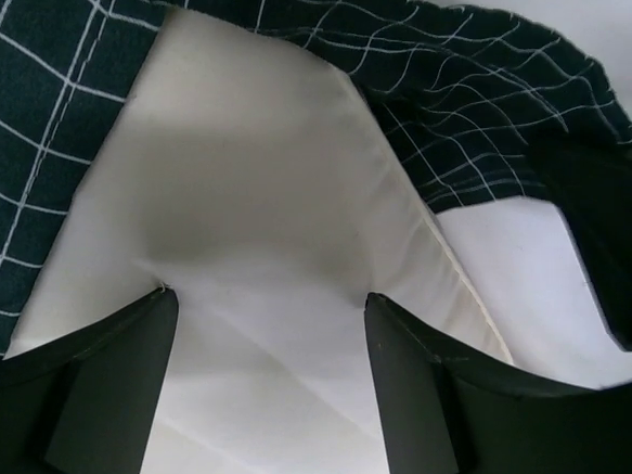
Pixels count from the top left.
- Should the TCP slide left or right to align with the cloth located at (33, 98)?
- Left
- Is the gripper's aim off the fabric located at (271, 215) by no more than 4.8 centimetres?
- Yes
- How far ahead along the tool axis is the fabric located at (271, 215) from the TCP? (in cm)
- 1.8 centimetres
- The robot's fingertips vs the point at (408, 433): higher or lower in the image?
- Higher
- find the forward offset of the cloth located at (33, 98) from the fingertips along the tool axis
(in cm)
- 2.0 centimetres
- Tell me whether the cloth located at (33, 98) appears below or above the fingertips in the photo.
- Above
